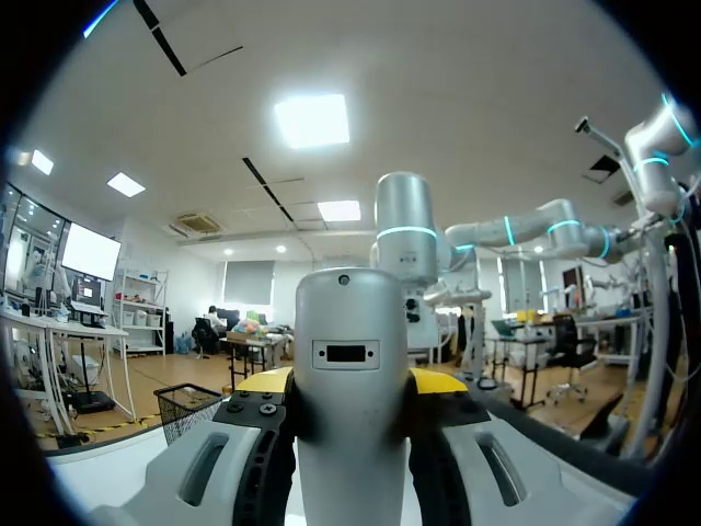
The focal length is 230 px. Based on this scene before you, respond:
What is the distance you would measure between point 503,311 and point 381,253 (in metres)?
6.003

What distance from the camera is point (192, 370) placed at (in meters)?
2.782

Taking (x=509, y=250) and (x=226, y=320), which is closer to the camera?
(x=509, y=250)

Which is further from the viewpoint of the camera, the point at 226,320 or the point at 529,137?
the point at 226,320

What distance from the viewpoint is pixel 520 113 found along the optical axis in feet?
4.463

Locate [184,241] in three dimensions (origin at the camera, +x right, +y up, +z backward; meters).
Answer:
(-3.936, 0.686, -4.240)

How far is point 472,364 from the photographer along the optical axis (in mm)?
2005

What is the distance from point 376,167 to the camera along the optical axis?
8.166 feet

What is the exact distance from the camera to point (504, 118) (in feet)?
4.906

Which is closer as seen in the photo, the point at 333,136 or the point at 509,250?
the point at 333,136

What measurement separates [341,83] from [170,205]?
3264 millimetres

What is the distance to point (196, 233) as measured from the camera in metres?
4.019

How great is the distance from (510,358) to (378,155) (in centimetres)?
366.5

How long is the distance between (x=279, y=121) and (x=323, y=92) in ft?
1.665

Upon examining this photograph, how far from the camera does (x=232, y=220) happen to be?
3.639 meters

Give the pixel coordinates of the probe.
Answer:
[351,374]

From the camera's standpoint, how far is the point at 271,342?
2.180m

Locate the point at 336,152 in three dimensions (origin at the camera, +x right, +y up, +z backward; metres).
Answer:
(-0.204, 1.258, -2.230)
